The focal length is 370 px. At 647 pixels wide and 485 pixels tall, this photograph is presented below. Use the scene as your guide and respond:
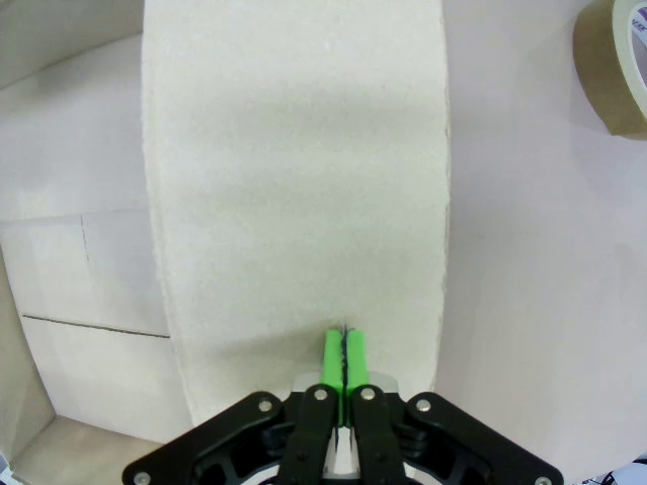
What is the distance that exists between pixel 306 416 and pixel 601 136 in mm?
256

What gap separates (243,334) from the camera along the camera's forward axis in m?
0.13

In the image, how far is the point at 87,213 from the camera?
0.753ft

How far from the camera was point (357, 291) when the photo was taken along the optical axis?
0.429 feet

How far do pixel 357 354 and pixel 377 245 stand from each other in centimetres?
3.9

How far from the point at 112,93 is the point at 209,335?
0.19m

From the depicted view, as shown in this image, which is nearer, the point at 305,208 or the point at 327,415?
the point at 327,415

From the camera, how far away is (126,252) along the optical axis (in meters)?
0.23

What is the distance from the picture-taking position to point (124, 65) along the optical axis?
0.20m

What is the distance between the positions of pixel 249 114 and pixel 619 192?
256 millimetres

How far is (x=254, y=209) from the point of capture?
0.12 m

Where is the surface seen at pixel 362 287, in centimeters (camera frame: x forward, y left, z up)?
(13.0, -1.4, -1.6)

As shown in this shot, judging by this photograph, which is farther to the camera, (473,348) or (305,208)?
(473,348)

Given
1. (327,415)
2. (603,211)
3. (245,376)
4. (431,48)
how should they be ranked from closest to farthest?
(327,415)
(431,48)
(245,376)
(603,211)

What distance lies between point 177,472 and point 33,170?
0.28m

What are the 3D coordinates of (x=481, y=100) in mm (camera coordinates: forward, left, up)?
(196, -97, 88)

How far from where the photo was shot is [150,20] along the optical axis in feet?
0.34

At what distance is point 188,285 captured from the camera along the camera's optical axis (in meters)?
0.13

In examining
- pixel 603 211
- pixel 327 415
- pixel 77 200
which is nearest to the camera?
pixel 327 415

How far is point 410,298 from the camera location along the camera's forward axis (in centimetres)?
13.2

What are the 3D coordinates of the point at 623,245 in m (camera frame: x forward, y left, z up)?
(0.208, -0.230, -0.001)

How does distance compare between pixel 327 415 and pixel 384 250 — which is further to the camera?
pixel 384 250

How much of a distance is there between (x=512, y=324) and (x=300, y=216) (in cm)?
19.1
